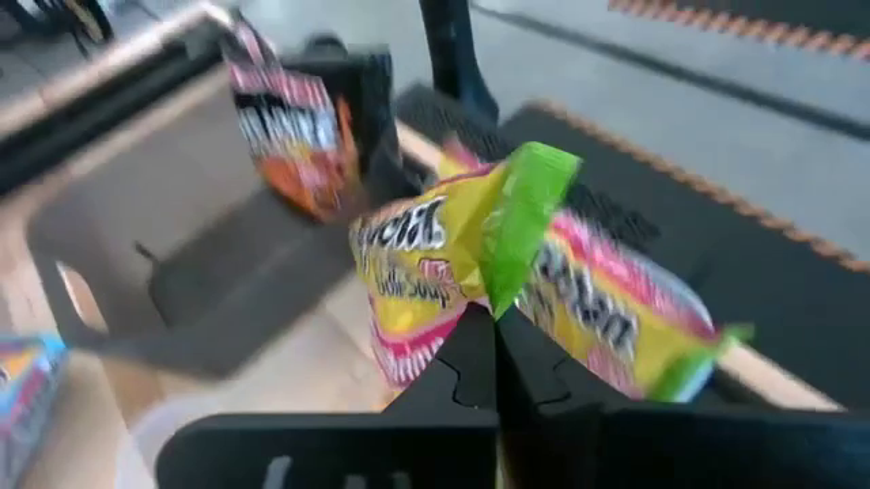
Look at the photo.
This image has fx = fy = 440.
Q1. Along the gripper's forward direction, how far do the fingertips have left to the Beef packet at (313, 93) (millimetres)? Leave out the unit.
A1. 162

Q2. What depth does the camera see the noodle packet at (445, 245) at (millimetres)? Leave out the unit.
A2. 122

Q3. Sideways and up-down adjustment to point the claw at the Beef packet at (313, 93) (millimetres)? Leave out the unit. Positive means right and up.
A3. (-83, 51)

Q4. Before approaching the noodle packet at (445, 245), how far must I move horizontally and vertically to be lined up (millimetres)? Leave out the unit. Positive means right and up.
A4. (-10, 14)

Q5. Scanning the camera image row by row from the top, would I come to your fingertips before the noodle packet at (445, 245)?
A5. no

